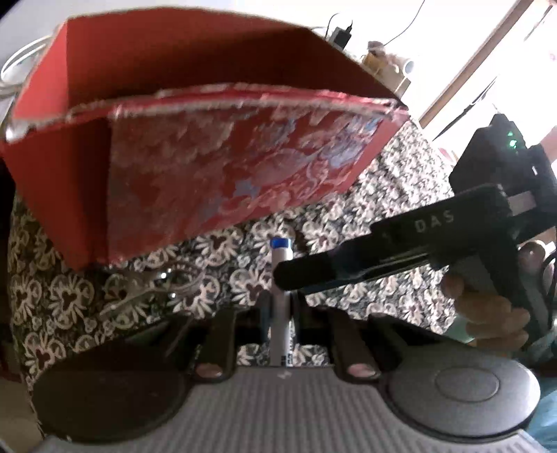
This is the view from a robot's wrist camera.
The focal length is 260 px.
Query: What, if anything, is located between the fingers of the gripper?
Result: A slender white object with a blue end, resembling a marker, is between the gripper's fingers.
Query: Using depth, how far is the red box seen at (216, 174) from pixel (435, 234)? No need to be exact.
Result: 12 centimetres
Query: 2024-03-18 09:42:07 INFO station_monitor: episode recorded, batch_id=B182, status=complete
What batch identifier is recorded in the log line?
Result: The batch identifier recorded in the log line is B182.
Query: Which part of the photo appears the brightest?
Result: The upper right background appears the brightest, with a washed-out white area.
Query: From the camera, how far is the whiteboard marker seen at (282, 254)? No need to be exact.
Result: 16 centimetres
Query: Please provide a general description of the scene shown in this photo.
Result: A black gripper is positioned over a surface with a dark and light speckled pattern, with a slender white object with a blue end between its fingers. A large, open red box stands on the surface behind it. A person's hand is visible at the right edge, and the background includes a bright white area and some cables.
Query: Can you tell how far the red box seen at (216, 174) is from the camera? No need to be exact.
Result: 15 centimetres
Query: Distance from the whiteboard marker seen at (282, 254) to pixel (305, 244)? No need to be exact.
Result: 9 centimetres
